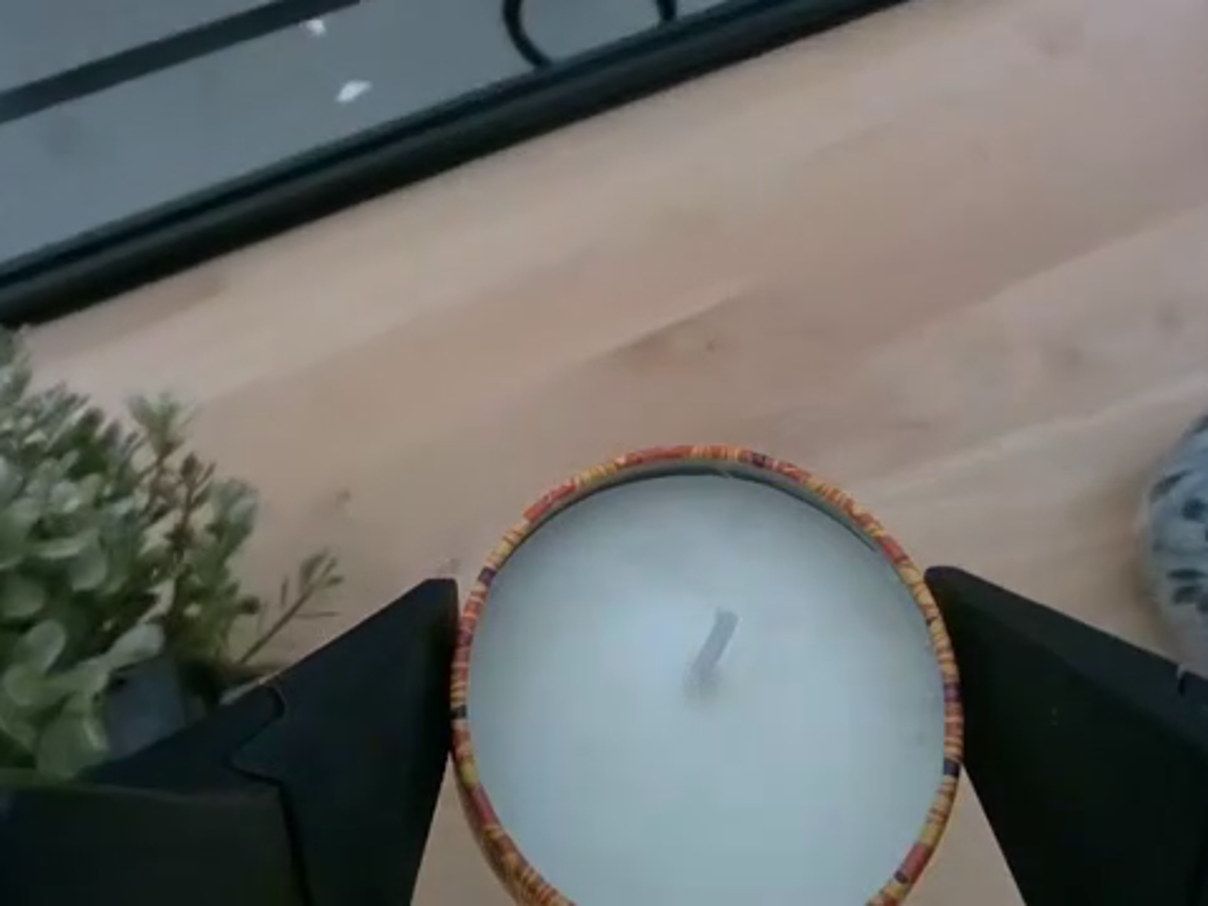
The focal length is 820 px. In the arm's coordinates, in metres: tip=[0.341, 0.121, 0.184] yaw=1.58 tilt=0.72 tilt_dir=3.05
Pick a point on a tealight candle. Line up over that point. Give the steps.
Tealight candle: pixel (705, 693)
Going straight down, the gripper lands at: (682, 603)
Offset right in the picture ≈ 0.000 m
Offset up in the picture ≈ -0.013 m
Picture right, in the arm's axes = (cos(yaw), sin(yaw)) = (cos(1.58), sin(1.58)) = (-0.009, 1.000)
Picture up, in the arm's axes = (-sin(yaw), cos(yaw)) = (-1.000, -0.009)
Move = offset right * picture right + offset up * picture up = 0.000 * (-0.009, 1.000) + (-0.013) * (-1.000, -0.009) = (0.013, 0.000) m
New position = tip + move = (0.341, 0.121) + (0.013, 0.000) = (0.354, 0.121) m
Length of the move = sqrt(0.013^2 + 0.000^2) = 0.013 m
Lined up before the move (within 0.02 m)? 0.013 < 0.02, so yes
